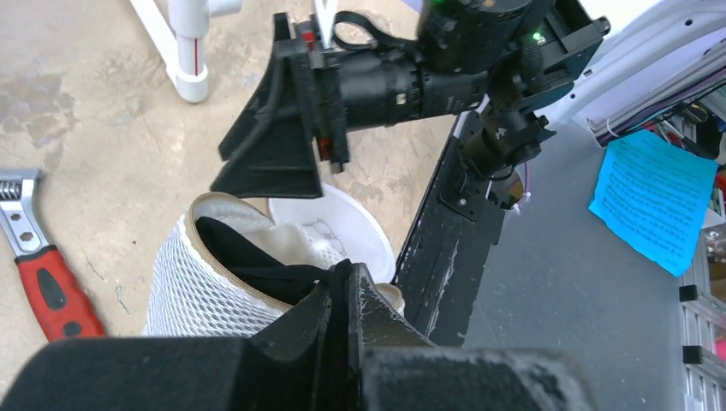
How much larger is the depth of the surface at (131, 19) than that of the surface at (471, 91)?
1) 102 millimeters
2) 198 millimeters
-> 2
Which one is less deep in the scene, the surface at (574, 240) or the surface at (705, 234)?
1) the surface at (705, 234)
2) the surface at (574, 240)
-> 2
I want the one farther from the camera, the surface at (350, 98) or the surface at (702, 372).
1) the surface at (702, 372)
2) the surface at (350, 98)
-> 1
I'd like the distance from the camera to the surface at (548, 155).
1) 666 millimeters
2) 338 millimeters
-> 1
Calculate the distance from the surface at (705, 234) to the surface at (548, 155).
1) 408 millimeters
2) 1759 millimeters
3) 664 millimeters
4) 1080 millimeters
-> 1
